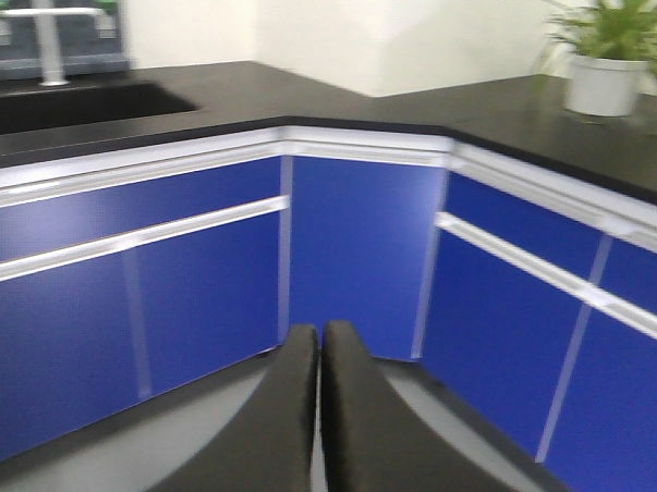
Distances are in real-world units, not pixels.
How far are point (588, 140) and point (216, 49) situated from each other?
4.075 ft

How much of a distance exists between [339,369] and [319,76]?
1.62 m

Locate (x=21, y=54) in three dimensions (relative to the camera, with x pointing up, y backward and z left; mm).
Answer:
(512, -1419, 821)

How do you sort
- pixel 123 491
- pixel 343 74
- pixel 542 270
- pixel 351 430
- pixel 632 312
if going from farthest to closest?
pixel 343 74 > pixel 123 491 > pixel 542 270 > pixel 632 312 > pixel 351 430

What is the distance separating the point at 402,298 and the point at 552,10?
3.550 ft

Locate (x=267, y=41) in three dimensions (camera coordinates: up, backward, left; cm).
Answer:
(70.2, -182.6, 20.9)

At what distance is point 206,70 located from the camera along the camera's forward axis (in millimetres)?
1721

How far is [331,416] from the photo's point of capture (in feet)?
0.32

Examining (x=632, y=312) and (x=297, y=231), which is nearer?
(x=632, y=312)

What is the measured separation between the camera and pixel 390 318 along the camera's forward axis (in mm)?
1455

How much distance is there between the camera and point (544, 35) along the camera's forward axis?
5.729 ft

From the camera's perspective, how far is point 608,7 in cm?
124.3

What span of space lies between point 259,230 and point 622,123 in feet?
2.88

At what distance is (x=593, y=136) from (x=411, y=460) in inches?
48.23

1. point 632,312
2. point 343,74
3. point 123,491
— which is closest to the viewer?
point 632,312

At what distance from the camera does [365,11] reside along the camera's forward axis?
55.03 inches

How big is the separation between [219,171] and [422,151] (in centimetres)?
46.2

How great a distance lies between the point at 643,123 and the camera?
48.38 inches

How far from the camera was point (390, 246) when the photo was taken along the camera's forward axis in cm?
135.0

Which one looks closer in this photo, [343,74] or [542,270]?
[542,270]

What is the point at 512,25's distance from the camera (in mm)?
1644

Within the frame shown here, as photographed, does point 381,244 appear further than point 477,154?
Yes

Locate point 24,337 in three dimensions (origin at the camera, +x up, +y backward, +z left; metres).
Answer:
(-0.190, -1.120, 0.629)
